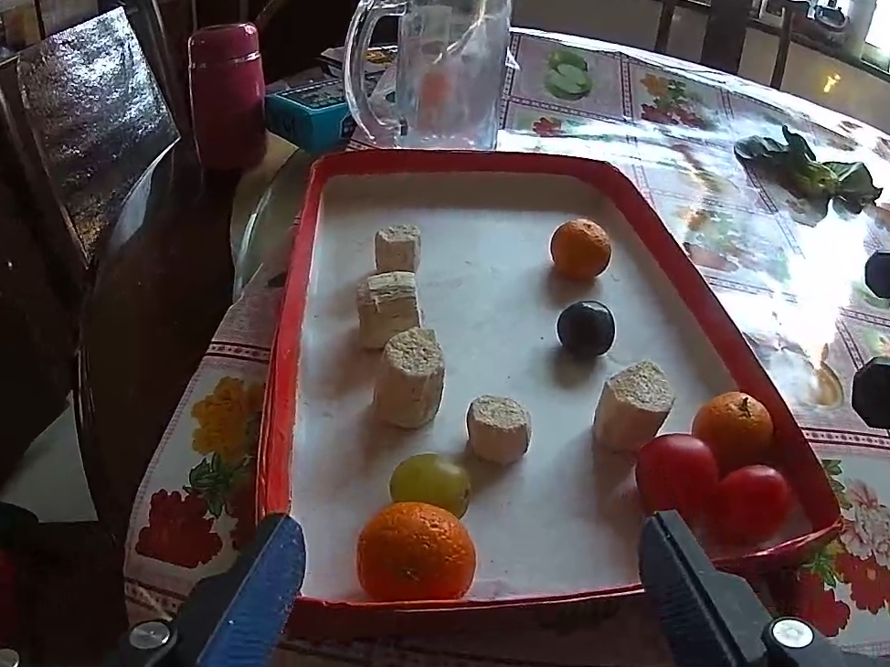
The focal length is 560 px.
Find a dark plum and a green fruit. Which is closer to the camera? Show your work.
Dark plum: at (587, 328), depth ≈ 25.6 cm
Green fruit: at (429, 483), depth ≈ 18.3 cm
Depths: 18.3 < 25.6
Answer: green fruit
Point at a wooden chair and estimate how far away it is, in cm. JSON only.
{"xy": [69, 75], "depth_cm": 45.4}
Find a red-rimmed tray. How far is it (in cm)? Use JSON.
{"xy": [481, 248], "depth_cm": 32.5}
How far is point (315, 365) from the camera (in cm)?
24.6
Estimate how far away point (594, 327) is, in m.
0.256
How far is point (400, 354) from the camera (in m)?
0.207
